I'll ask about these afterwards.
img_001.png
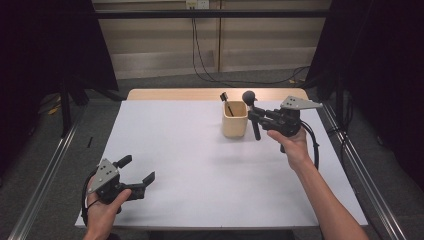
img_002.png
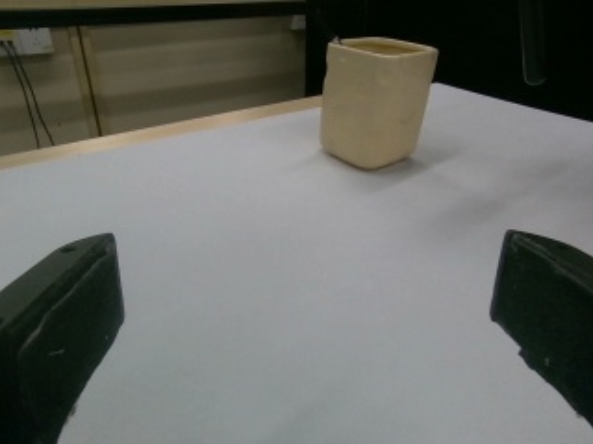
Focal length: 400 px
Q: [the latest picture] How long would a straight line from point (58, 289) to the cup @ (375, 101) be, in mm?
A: 336 mm.
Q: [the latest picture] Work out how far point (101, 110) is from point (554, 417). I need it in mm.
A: 1548 mm.
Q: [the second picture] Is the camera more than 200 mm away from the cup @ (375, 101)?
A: Yes.
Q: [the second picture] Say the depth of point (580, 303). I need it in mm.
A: 74 mm.
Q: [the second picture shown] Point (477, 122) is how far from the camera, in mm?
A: 541 mm.
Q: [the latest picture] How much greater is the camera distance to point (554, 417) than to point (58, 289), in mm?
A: 130 mm.
